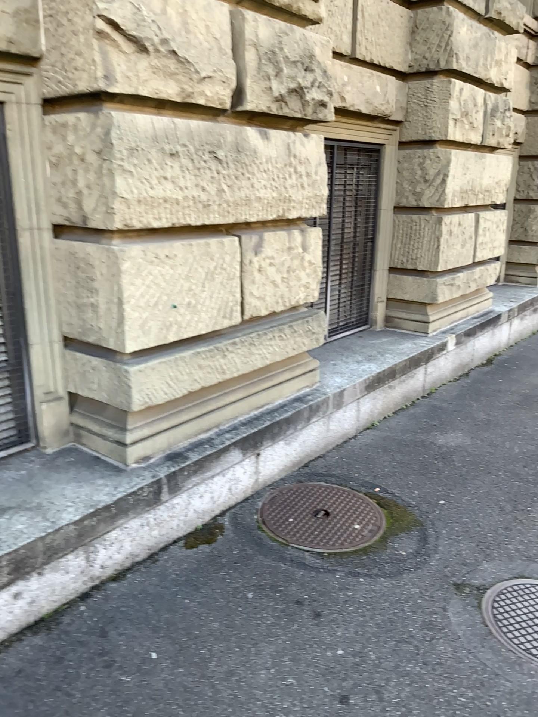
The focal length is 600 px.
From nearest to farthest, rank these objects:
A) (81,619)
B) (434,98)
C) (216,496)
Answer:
(81,619) < (216,496) < (434,98)

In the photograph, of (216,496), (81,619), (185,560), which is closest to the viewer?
(81,619)

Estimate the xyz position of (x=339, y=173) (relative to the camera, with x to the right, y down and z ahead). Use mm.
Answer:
(573, -1425, 4805)

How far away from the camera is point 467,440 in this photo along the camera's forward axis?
156 inches

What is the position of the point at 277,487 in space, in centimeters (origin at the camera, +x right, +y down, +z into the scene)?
(5, 76, 331)

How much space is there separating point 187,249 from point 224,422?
3.17 feet

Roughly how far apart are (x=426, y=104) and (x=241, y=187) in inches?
102

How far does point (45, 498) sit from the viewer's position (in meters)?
2.38

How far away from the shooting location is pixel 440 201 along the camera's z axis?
498 cm

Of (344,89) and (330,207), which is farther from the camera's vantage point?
(330,207)

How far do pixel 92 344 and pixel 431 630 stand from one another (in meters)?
1.79

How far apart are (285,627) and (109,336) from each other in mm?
1352

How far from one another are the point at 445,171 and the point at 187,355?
3.17m

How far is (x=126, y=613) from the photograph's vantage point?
2.26 meters

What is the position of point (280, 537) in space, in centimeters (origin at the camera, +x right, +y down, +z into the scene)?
(6, 88, 280)

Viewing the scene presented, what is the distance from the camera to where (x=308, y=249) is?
11.7ft

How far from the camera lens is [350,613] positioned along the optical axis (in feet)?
7.63

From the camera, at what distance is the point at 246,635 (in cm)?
219

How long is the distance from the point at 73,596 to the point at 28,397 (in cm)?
94

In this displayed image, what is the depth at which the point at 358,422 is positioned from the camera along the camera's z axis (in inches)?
161

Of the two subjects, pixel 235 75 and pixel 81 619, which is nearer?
pixel 81 619

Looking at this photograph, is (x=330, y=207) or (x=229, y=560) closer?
(x=229, y=560)

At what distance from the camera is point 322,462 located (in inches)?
144
